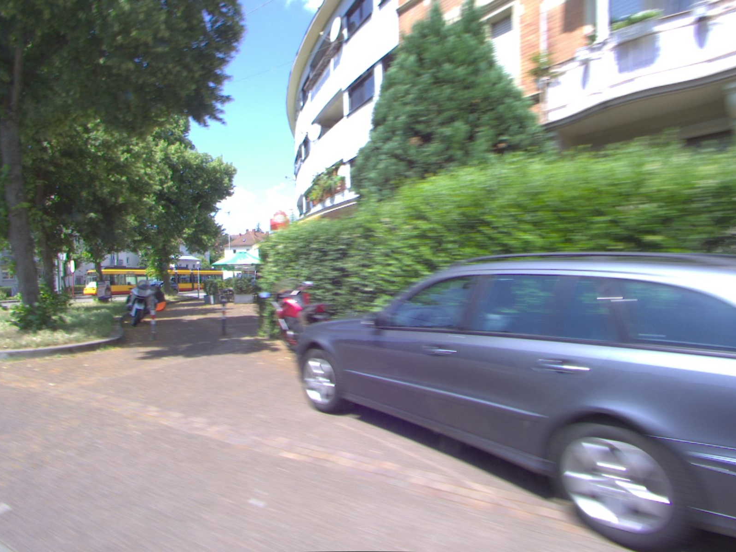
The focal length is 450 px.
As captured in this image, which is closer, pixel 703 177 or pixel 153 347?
pixel 703 177

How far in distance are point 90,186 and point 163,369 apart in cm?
1169

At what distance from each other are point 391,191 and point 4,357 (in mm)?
7076

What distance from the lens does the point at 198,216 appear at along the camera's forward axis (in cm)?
3065

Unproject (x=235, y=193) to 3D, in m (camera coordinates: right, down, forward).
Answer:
(-9.27, -5.50, 31.43)

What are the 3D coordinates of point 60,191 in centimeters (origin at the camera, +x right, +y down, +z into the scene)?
(-1129, -299, 1640)

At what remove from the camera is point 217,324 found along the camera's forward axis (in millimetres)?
13424

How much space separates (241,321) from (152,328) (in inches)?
109

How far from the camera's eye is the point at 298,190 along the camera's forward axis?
2700cm

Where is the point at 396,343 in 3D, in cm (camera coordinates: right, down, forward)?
(23, 52, 363)

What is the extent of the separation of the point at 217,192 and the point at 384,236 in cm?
2802

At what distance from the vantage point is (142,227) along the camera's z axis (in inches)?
892

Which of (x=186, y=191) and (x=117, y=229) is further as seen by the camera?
(x=186, y=191)

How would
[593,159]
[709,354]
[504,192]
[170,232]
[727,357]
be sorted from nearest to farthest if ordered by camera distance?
[727,357]
[709,354]
[593,159]
[504,192]
[170,232]

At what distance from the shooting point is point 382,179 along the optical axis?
276 inches

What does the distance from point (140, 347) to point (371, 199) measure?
5315 mm

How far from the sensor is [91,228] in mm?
15438

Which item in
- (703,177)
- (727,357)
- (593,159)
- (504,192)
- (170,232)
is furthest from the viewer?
(170,232)

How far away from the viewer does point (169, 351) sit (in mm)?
8092

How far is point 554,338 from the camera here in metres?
2.70

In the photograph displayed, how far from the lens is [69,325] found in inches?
388

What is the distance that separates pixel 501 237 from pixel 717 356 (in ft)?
10.1

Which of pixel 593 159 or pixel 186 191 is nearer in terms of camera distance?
pixel 593 159
